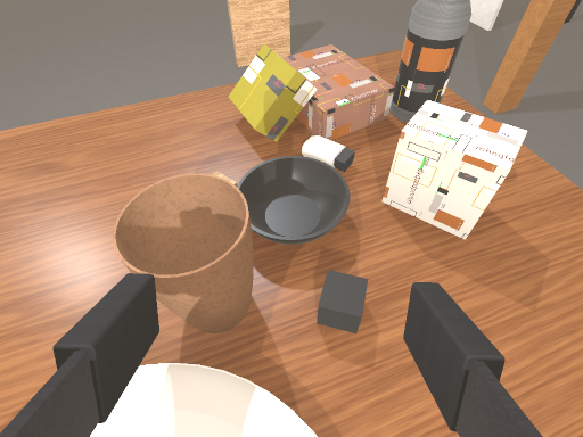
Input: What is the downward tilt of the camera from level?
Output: 50 degrees
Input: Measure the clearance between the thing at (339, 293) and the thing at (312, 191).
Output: 2.9 cm
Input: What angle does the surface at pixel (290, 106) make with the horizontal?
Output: 90 degrees
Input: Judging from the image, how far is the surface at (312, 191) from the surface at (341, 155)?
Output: 5.3 cm
